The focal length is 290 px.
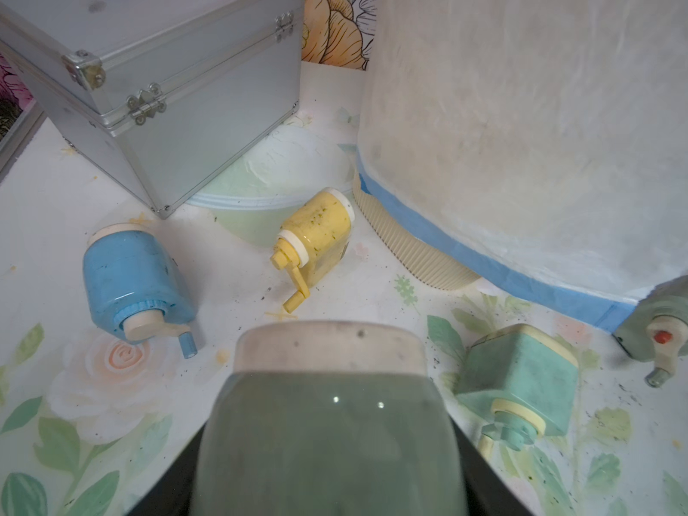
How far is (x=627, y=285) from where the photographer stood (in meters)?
0.197

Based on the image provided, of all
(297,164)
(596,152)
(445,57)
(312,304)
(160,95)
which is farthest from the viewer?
(297,164)

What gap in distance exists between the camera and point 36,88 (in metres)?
0.256

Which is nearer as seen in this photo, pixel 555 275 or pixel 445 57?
pixel 445 57

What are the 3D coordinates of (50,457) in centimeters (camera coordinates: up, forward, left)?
(-14.4, 21.7, 22.7)

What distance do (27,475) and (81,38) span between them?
11.95 inches

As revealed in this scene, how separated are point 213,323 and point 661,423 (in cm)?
47.2

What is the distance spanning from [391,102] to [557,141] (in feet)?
0.383

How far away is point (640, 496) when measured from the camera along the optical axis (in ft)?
0.939

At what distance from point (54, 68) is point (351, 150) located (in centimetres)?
31.7

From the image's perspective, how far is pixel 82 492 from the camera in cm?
21.2

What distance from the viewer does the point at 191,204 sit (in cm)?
33.5

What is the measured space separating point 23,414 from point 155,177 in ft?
0.697

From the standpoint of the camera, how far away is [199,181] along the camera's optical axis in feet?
1.100

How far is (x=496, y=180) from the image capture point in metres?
0.190

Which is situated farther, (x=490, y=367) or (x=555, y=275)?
(x=490, y=367)

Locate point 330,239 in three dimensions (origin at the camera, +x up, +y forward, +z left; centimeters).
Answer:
(1.6, 25.9, 1.4)

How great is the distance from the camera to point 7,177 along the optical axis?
0.309 m

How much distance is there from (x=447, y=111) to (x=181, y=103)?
9.16 inches

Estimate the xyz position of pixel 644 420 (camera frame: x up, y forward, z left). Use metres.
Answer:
(-0.158, 0.320, -0.311)

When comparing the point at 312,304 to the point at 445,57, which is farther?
the point at 312,304

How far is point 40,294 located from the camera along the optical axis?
264 millimetres

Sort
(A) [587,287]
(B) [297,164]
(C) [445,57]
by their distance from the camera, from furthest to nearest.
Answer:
1. (B) [297,164]
2. (A) [587,287]
3. (C) [445,57]
